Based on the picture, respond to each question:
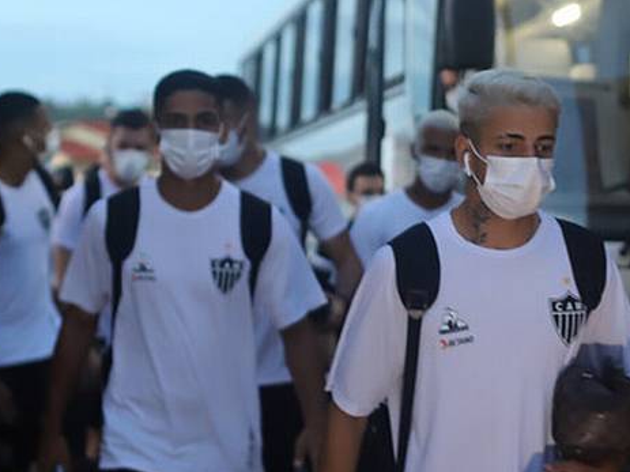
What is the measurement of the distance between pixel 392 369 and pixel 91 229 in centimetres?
166

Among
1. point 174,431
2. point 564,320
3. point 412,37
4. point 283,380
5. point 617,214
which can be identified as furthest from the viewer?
point 412,37

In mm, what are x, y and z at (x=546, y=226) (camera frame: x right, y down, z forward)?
(470, -19, 3771)

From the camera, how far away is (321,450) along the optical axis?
3812 millimetres

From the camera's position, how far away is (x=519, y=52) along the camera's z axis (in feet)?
30.0

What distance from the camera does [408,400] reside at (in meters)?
3.68

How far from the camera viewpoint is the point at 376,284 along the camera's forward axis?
367 centimetres

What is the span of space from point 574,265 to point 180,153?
1691mm

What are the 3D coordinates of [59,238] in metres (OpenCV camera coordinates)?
(-1.14, 0.01, 8.27)

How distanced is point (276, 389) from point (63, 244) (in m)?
2.25

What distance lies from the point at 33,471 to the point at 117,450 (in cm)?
475

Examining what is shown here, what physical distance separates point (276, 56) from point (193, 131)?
1492 centimetres

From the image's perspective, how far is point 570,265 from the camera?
3703 millimetres

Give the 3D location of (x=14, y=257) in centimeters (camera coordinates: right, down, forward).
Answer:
(-117, 9, 725)

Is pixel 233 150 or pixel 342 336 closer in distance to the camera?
pixel 342 336

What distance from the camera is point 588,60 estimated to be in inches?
358

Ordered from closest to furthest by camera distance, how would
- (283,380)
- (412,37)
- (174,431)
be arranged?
(174,431)
(283,380)
(412,37)

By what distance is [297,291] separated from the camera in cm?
517

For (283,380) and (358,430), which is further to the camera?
(283,380)

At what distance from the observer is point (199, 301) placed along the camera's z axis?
4980 mm

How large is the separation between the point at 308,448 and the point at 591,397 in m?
1.93

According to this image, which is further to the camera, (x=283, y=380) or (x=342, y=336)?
(x=283, y=380)

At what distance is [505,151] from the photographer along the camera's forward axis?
3.71 metres
